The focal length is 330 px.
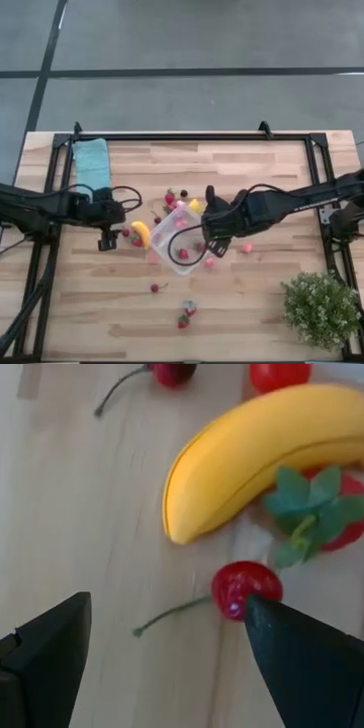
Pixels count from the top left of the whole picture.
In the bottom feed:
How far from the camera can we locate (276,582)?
130 millimetres

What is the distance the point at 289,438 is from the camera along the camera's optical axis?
0.412ft

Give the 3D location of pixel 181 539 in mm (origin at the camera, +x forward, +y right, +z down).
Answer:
(136, -1, -3)

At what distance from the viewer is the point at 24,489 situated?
156mm

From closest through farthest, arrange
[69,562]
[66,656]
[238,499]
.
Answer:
[66,656], [238,499], [69,562]

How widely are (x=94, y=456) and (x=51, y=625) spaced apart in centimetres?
10.4

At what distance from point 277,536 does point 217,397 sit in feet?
0.236

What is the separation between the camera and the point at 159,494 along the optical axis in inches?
6.04

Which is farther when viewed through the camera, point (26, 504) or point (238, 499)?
point (26, 504)

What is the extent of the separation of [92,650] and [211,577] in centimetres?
6.3

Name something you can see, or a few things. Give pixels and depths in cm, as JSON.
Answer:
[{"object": "red cherry", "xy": [246, 586], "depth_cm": 12.7}, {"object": "strawberry", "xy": [324, 506], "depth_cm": 12.4}, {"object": "banana", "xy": [267, 450], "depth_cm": 12.5}]

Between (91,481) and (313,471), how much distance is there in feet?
0.318

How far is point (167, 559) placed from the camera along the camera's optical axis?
0.489 ft

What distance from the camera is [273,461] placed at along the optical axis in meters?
0.126

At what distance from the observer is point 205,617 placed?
0.145 metres

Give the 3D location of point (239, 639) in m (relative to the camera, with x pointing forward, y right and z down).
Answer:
(0.143, 0.024, 0.040)

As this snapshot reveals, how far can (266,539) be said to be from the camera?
0.490ft

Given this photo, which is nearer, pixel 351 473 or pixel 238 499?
pixel 238 499
